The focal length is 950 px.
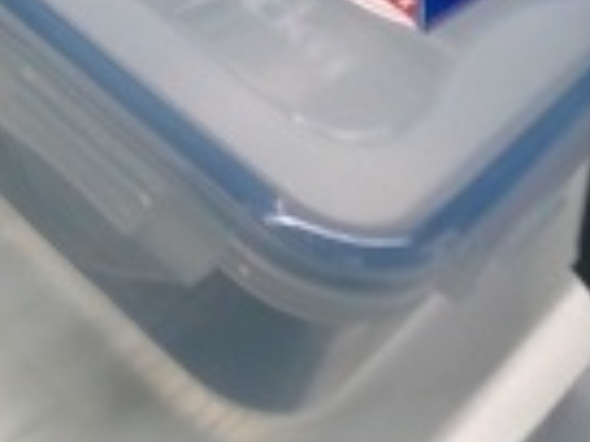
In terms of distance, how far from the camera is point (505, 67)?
15.9 cm

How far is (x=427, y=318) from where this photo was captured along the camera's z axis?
175mm

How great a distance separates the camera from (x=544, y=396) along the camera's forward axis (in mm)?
171

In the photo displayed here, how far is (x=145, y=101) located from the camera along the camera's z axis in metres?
0.14

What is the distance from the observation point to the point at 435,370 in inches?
6.61

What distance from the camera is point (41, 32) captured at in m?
0.14

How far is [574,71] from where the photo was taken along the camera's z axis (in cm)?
16.3

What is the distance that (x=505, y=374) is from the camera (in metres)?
0.17
